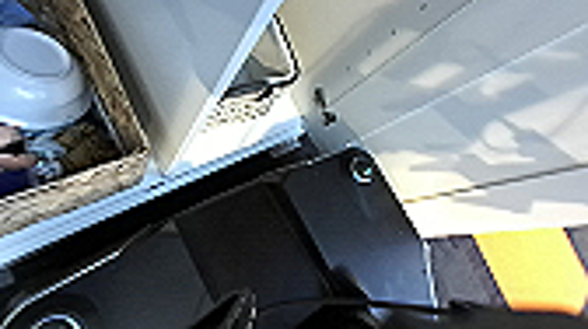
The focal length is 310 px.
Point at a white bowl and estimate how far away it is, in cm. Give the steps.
Pixel: (47, 96)
Edge pixels: (45, 36), (45, 127)
Span in pixels = 127 - 36 = 91 px
Actual span ≈ 14.7 cm
Depth = focal length * actual span / span in pixels = 310 * 14.7 / 91 = 50.1 cm
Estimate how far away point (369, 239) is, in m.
0.60
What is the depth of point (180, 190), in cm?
73.1
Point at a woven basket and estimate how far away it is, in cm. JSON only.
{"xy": [61, 194], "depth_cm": 43.2}
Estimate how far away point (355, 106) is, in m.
0.72
